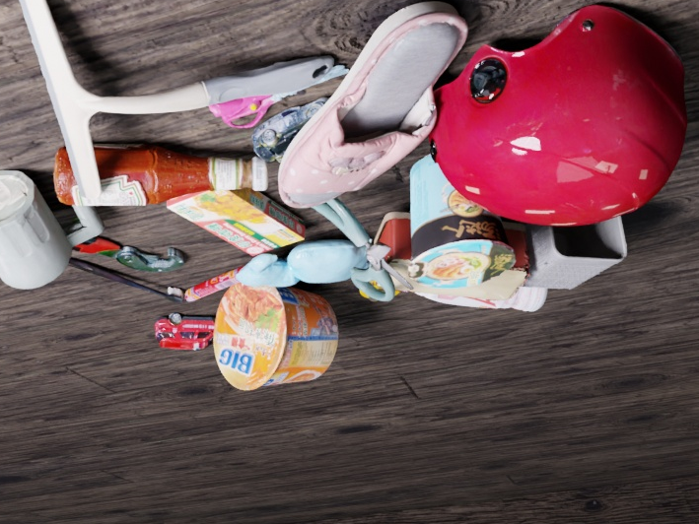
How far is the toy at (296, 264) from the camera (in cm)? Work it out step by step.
Edge pixels: (237, 274), (367, 263)
Actual size parallel to the image plane ≈ 15.9 cm
Apparent size = sqrt((367 - 237)^2 + (274 - 263)^2) = 130 px
Focal length ≈ 900 px
Depth = focal length * actual size / apparent size = 900 * 15.9 / 130 = 110.1 cm
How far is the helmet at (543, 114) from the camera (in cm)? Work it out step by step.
Edge pixels: (432, 130), (686, 130)
Actual size parallel to the image plane ≈ 22.9 cm
Apparent size = 686 - 432 = 254 px
Depth = focal length * actual size / apparent size = 900 * 22.9 / 254 = 81.1 cm
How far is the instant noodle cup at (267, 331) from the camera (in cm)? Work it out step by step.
Edge pixels: (212, 337), (338, 337)
Actual size parallel to the image plane ≈ 16.8 cm
Apparent size = 338 - 212 = 126 px
Depth = focal length * actual size / apparent size = 900 * 16.8 / 126 = 120.0 cm
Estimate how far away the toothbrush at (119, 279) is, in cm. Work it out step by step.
Edge pixels: (68, 263), (182, 296)
Actual size parallel to the image plane ≈ 15.3 cm
Apparent size = sqrt((182 - 68)^2 + (296 - 263)^2) = 119 px
Depth = focal length * actual size / apparent size = 900 * 15.3 / 119 = 115.7 cm
